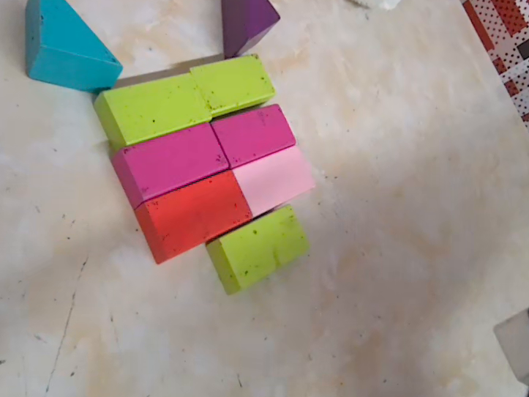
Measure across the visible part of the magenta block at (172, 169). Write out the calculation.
True span ≈ 2.7 cm
Edge pixels: (159, 138), (180, 187)
Apparent span = √((180 - 159)² + (187 - 138)²) = 53 px
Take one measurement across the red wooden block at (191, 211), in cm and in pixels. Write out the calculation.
True span ≈ 3.0 cm
Edge pixels: (181, 188), (205, 243)
Apparent span = √((205 - 181)² + (243 - 188)²) = 60 px
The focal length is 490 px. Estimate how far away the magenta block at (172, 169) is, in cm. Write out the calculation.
Distance = focal length · true span / apparent span = 490 · 2.7 / 53 = 25.0 cm
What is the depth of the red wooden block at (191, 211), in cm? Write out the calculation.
Distance = focal length · true span / apparent span = 490 · 3.0 / 60 = 24.5 cm
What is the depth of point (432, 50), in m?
0.509
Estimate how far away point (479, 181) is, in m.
0.476
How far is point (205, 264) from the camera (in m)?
0.276
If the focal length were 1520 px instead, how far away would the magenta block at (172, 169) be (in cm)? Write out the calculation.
Distance = focal length · true span / apparent span = 1520 · 2.7 / 53 = 77.4 cm
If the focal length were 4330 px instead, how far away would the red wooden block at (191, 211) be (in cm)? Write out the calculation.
Distance = focal length · true span / apparent span = 4330 · 3.0 / 60 = 216.5 cm
